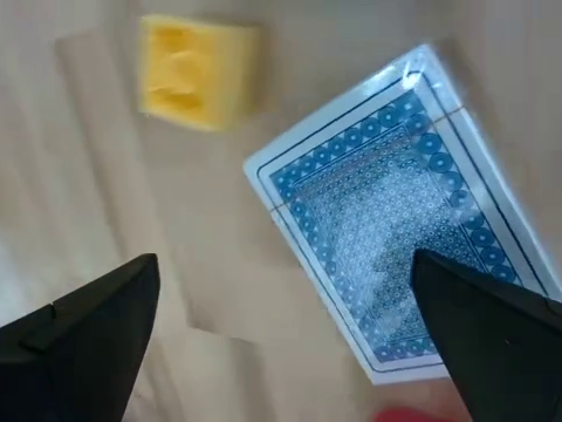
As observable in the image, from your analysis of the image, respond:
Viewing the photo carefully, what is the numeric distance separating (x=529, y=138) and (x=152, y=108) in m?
0.116

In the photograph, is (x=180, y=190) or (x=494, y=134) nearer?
(x=494, y=134)

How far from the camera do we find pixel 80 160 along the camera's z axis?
203 millimetres

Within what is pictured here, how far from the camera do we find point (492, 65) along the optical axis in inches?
4.14

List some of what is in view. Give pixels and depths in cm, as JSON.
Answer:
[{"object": "small yellow plastic block", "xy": [197, 70], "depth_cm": 12.3}, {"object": "flat blue patterned card", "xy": [402, 211], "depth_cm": 12.0}]

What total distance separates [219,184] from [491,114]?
0.335 feet

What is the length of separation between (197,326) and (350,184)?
0.126 m

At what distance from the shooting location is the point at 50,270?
0.858 feet

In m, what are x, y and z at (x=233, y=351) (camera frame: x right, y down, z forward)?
(-0.025, 0.072, 0.197)

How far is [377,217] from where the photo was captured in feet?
0.406

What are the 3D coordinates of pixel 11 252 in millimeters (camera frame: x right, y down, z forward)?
(-210, 32, 283)

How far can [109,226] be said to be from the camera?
0.211 m

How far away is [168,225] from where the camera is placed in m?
0.188

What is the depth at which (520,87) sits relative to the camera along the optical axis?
0.104m

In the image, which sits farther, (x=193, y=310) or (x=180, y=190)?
(x=193, y=310)

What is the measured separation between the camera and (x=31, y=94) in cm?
20.4

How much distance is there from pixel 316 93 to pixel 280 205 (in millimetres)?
41

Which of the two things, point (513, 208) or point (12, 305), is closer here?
point (513, 208)
